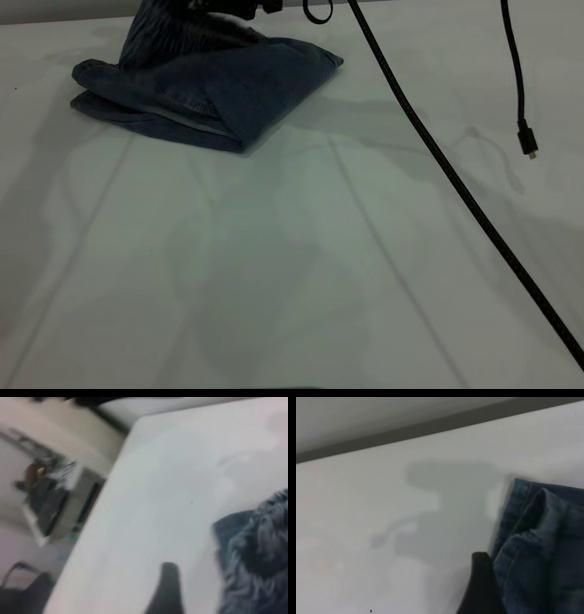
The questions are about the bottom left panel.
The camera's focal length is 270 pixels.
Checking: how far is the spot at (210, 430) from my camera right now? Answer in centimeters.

42.3

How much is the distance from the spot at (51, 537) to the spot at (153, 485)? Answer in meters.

1.567

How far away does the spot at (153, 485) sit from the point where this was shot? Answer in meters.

0.488

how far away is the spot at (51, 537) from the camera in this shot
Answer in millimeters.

1896

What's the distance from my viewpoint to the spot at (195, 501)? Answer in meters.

0.388

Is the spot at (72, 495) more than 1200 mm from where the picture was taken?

yes

